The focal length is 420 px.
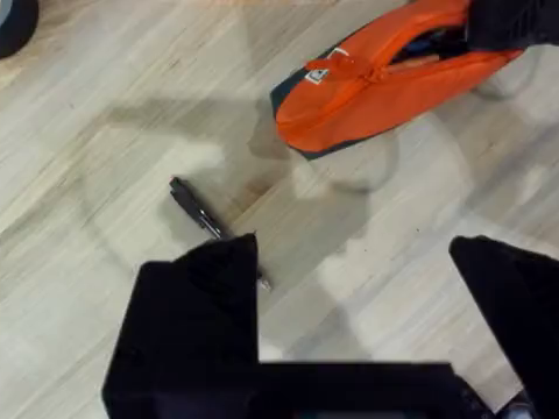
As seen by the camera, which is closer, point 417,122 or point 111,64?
point 111,64

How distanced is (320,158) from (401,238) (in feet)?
0.388

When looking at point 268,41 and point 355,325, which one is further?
point 355,325

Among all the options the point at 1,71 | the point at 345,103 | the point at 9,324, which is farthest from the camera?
the point at 9,324

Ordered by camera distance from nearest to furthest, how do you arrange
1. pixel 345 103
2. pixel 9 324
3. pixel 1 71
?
1. pixel 345 103
2. pixel 1 71
3. pixel 9 324

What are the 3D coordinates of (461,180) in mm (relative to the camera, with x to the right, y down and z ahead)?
(187, -29, 447)

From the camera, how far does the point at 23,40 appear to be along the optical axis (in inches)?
14.14

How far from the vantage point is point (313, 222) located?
16.83 inches

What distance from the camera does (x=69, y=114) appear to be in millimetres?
379

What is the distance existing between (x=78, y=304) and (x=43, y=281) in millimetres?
39

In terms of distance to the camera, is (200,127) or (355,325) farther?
(355,325)

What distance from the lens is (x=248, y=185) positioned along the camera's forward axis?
0.413 meters

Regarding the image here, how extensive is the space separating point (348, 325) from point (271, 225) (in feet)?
0.442

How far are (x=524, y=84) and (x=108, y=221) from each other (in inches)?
17.20

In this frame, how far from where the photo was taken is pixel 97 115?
1.257ft

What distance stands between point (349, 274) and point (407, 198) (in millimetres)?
97

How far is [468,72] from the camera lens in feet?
1.149

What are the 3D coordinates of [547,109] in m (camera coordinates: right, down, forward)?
(0.277, -0.103, 0.453)

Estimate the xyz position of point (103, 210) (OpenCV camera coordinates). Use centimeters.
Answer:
(-16.7, 0.1, 39.3)

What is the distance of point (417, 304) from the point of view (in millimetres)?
456

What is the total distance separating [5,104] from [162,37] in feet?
0.502

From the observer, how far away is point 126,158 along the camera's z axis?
392 mm

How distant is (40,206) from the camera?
38.4cm
